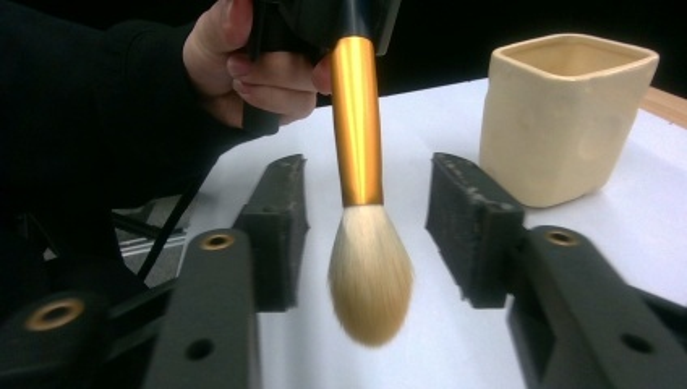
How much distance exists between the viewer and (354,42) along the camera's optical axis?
0.09 metres

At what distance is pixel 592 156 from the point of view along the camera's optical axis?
0.823 feet

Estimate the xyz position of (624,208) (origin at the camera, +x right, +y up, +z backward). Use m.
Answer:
(0.221, -0.011, -0.275)

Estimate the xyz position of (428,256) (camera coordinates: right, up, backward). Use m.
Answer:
(0.063, -0.046, -0.259)

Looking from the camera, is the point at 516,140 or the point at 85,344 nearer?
the point at 85,344

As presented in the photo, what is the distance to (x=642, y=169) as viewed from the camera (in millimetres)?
310

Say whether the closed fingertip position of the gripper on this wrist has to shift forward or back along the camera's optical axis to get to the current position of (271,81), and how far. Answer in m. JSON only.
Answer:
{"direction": "forward", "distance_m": 0.087}

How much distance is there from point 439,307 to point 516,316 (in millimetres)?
159

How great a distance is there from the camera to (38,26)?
25.6 centimetres

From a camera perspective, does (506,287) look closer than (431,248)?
Yes

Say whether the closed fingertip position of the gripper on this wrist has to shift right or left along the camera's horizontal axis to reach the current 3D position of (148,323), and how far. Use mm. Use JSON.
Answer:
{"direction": "left", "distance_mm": 46}

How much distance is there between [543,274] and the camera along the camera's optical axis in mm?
65

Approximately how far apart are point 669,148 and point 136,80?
0.46 meters

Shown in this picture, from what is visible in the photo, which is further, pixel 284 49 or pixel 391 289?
pixel 284 49

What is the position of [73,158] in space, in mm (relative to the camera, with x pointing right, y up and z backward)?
(-213, 29, -276)

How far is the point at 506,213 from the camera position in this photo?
2.93 inches

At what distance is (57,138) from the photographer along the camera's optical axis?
26.5 cm

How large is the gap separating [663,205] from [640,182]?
0.097 ft

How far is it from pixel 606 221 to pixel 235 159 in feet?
1.18

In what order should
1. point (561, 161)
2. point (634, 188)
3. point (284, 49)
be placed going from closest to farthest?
point (284, 49) < point (561, 161) < point (634, 188)

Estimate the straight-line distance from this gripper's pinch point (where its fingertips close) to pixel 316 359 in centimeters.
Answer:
13.4

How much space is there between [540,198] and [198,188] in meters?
0.32

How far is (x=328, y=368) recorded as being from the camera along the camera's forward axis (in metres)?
0.20

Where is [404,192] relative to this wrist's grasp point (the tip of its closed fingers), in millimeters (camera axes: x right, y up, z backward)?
(47, 8, -211)

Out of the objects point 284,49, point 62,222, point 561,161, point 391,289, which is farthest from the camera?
point 62,222

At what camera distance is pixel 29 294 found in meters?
0.24

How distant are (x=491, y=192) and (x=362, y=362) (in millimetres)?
157
